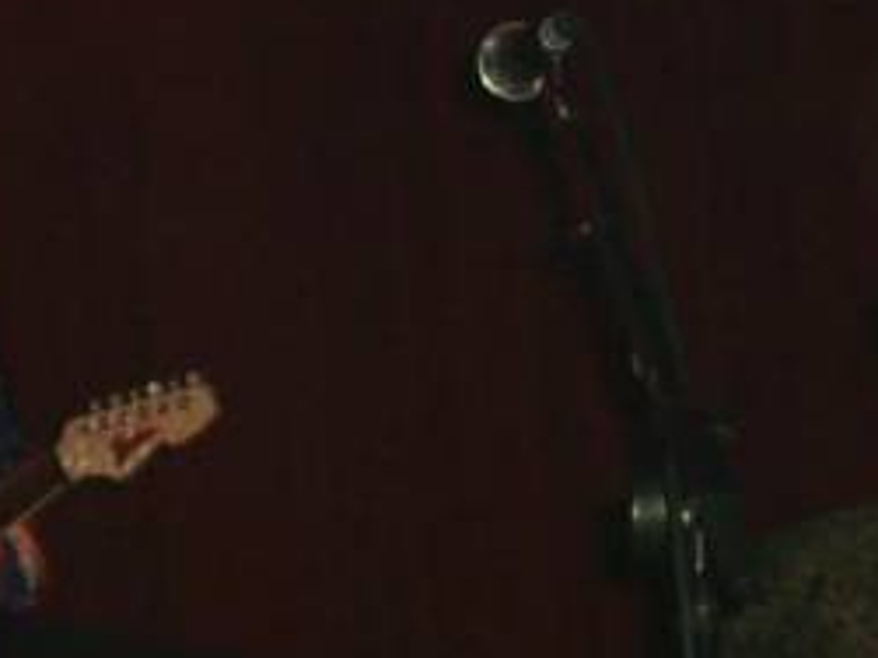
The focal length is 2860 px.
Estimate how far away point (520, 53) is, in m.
2.150
